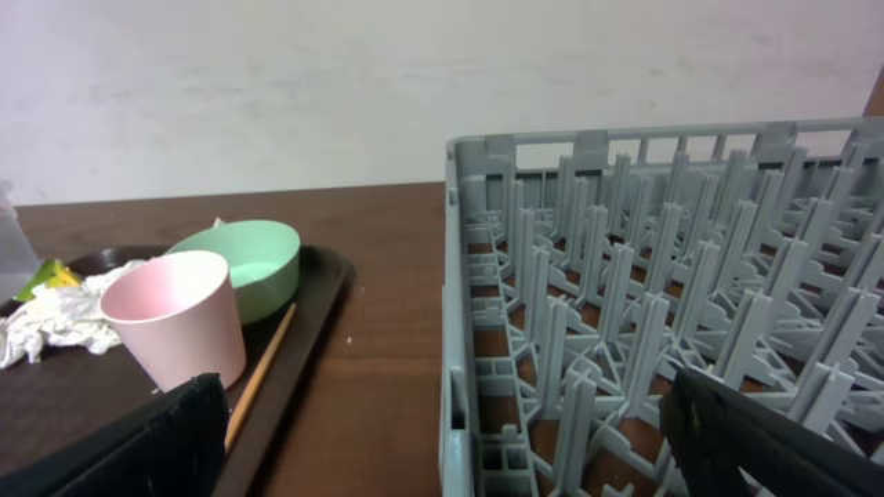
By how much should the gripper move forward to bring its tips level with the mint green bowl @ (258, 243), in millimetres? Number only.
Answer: 323
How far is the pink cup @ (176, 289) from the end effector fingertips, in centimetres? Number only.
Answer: 28.6
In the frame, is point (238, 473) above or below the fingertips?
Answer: below
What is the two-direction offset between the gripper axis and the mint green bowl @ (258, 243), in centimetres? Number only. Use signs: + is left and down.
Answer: +17.6, +10.6
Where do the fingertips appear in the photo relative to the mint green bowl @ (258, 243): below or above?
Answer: below
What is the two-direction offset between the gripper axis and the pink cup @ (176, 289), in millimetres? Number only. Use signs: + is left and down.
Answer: +186, +86
